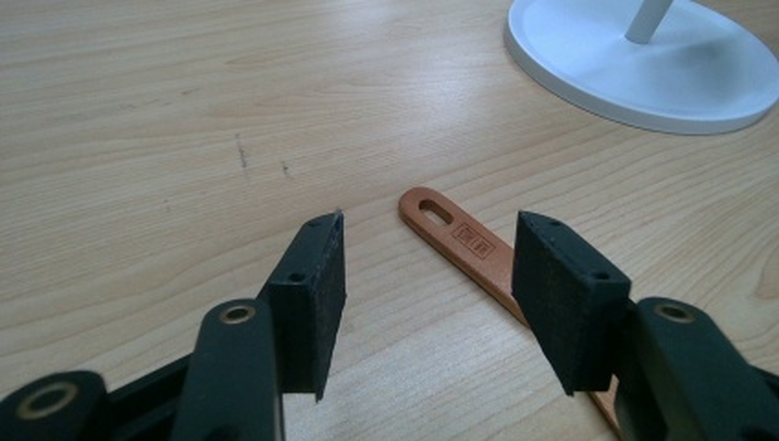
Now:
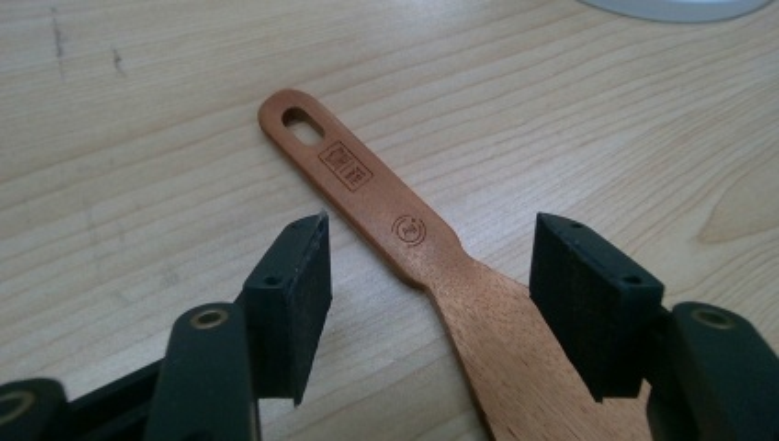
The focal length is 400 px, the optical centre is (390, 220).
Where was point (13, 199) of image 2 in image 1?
[223, 268]
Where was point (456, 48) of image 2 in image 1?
[532, 156]
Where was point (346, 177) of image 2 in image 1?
[475, 249]
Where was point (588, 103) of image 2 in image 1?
[641, 194]
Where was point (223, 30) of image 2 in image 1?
[358, 146]
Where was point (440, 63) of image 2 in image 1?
[522, 167]
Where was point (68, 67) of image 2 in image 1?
[251, 174]
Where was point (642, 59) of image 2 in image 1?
[674, 161]
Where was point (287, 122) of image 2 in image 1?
[421, 210]
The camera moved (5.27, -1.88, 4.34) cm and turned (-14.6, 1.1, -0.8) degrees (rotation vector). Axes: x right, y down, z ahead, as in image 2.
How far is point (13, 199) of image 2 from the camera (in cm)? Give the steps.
Same point in image 1: (223, 268)
Lens distortion: small
Without the rotation = (223, 268) rotated by (14.6, -1.1, 0.8) degrees = (213, 163)
Parallax in x = 213 - 13 = 200 px
Pixels from centre = 213 - 390 = -177 px
Depth = (focal length × move right - pixels from centre × move ahead) / parallax = (400 × 5.27 - (-177) × 4.34) / 200 = (2108 - (-768.18)) / 200 = 2876.18 / 200 = 14.4 cm
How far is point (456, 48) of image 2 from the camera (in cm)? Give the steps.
Same point in image 1: (532, 156)
Lens distortion: small
Without the rotation = (532, 156) rotated by (14.6, -1.1, 0.8) degrees = (536, 48)
Parallax in x = 536 - 456 = 80 px
Pixels from centre = 536 - 390 = 146 px
Depth = (focal length × move right - pixels from centre × move ahead) / parallax = (400 × 5.27 - 146 × 4.34) / 80 = (2108 - 633.64) / 80 = 1474.36 / 80 = 18.4 cm
